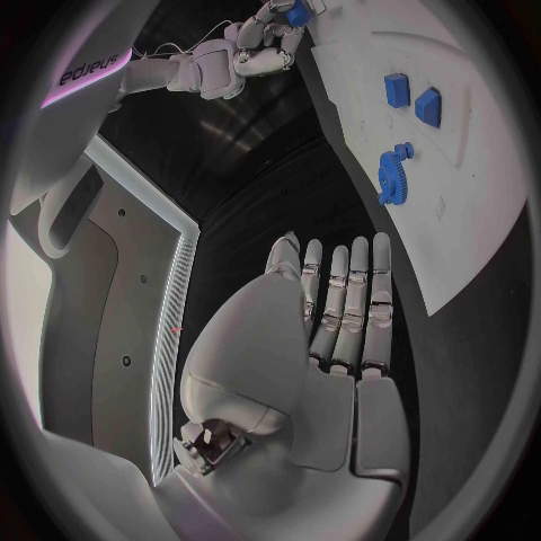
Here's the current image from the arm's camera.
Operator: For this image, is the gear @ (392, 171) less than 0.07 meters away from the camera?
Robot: no
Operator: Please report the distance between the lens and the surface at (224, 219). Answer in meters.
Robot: approximately 1.291 meters
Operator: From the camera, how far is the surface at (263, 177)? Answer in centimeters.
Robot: approximately 111.5 centimeters
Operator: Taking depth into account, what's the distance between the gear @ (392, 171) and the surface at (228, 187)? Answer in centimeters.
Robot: approximately 135.6 centimeters
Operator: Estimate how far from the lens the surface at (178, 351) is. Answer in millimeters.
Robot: approximately 1194 millimeters
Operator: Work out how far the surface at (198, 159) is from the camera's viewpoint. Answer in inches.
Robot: approximately 40.1 inches
